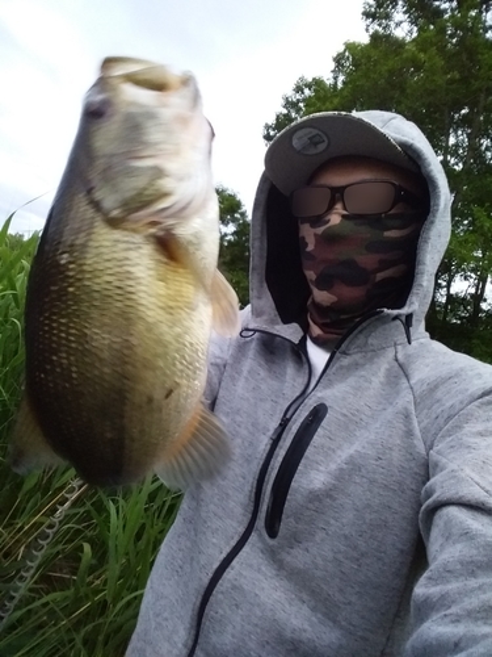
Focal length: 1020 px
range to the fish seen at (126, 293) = 88.7 cm.
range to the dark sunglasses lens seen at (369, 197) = 117.5 cm.
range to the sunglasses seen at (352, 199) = 117.8 cm.
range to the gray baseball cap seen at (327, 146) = 118.3 cm.
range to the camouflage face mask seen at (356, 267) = 117.2 cm.
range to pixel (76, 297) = 88.7 cm.
